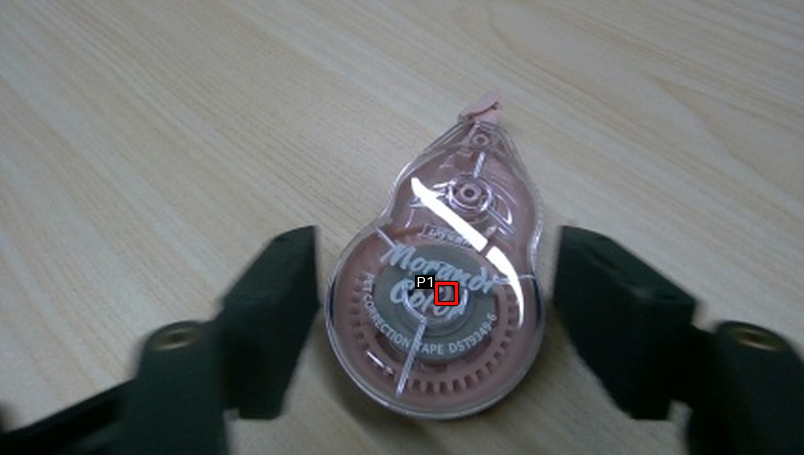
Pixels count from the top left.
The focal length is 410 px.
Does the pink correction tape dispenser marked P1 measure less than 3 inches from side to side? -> yep
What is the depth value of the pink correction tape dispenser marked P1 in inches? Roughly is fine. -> 3 inches
